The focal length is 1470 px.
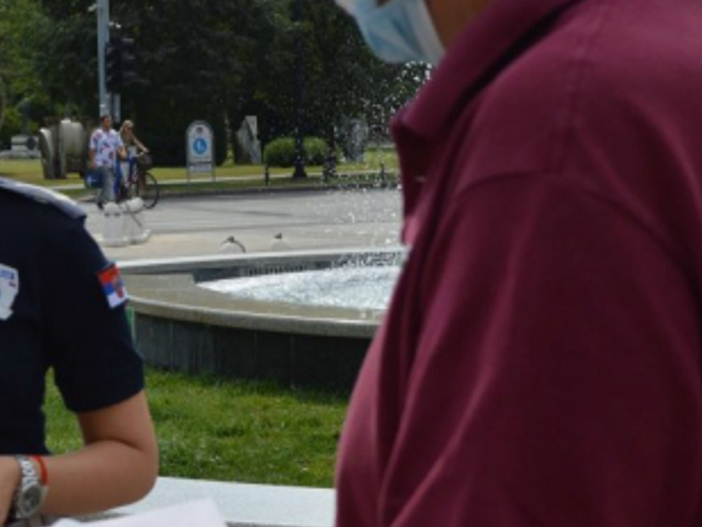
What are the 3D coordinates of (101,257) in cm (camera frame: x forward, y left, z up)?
(260, 44, 1)

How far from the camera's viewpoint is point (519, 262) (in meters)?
1.03

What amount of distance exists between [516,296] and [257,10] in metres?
42.5

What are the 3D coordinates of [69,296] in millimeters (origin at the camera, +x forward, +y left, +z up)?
(2494, 481, -57)

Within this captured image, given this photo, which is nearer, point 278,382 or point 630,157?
point 630,157

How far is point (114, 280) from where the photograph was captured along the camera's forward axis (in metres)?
2.59

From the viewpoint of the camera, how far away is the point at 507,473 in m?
1.03

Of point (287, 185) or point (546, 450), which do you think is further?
point (287, 185)

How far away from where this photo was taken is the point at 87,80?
41.6 m

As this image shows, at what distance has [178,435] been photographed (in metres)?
6.82

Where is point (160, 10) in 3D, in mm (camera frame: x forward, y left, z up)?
(41431, 5410, 7202)

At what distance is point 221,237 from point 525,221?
20769 mm

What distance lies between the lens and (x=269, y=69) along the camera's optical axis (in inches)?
1747

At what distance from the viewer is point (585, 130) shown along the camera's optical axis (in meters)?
1.04

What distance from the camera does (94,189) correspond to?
1338 inches

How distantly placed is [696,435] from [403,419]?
0.69 ft

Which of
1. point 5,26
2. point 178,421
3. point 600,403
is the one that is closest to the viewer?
point 600,403

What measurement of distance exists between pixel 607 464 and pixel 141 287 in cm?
859

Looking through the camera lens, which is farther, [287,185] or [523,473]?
[287,185]

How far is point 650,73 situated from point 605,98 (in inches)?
1.8

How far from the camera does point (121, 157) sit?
90.3 feet

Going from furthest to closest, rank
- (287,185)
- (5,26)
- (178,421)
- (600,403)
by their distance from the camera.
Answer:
(5,26) > (287,185) > (178,421) > (600,403)

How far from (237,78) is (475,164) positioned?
41828 millimetres
